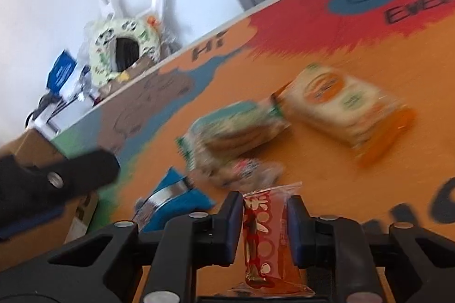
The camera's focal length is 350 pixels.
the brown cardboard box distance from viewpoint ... 10 inches
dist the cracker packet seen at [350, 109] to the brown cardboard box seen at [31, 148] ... 10 inches
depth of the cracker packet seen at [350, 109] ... 8 inches
